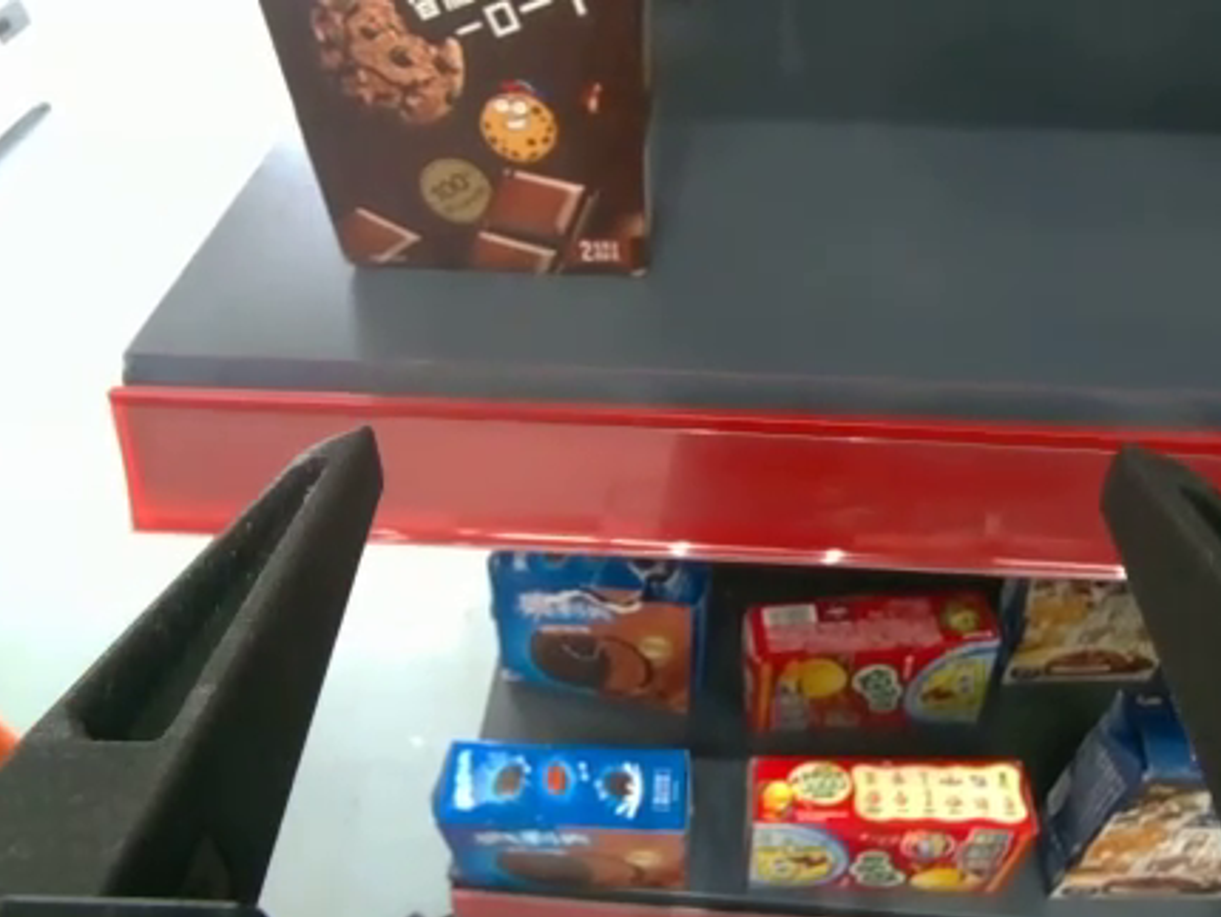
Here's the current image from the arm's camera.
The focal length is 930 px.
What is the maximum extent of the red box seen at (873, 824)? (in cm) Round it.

15 centimetres

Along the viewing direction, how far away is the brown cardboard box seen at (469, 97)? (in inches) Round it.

9 inches

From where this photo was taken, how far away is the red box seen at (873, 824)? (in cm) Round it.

48 centimetres

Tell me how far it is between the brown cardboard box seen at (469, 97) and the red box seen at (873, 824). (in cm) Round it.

40 centimetres

